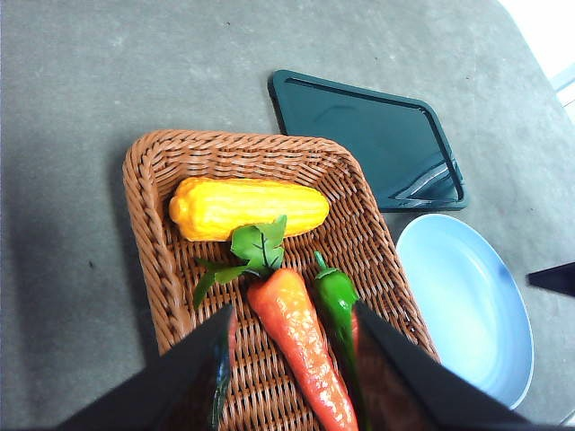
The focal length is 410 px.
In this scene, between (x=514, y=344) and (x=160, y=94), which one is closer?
(x=160, y=94)

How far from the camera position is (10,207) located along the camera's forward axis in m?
0.258

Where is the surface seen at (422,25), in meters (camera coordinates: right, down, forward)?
(0.215, -0.330, 0.714)

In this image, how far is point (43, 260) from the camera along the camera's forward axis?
0.255 meters

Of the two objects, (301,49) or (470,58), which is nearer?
(301,49)

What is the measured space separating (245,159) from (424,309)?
0.792 feet

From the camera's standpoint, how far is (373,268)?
1.104 feet

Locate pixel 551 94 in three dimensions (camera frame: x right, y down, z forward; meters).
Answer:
(0.573, -0.274, 0.932)

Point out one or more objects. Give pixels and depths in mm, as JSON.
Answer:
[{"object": "carrot", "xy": [296, 346], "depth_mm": 280}]

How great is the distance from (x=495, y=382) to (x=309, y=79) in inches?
15.03

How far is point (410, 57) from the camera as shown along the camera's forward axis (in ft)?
2.082

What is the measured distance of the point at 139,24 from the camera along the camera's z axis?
0.377 m

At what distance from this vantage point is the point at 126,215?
0.294m

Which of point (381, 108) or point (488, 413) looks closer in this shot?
point (488, 413)

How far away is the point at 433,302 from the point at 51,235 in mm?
349

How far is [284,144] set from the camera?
317 mm

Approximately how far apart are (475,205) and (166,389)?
0.547 metres

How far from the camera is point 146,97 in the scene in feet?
1.139
